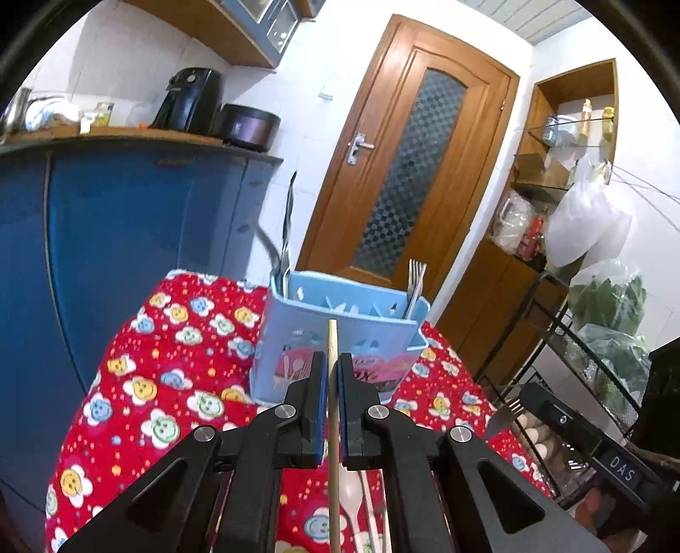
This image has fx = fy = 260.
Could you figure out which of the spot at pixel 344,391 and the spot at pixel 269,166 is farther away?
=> That's the spot at pixel 269,166.
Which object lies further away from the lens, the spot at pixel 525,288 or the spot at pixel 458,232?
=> The spot at pixel 458,232 is further.
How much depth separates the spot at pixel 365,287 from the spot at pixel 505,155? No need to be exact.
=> 85 cm behind.
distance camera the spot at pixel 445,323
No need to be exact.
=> The camera is 138 cm from the spot at pixel 445,323.
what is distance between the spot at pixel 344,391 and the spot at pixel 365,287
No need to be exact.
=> About 21 cm.
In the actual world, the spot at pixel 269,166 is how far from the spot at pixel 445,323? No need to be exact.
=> About 127 cm.
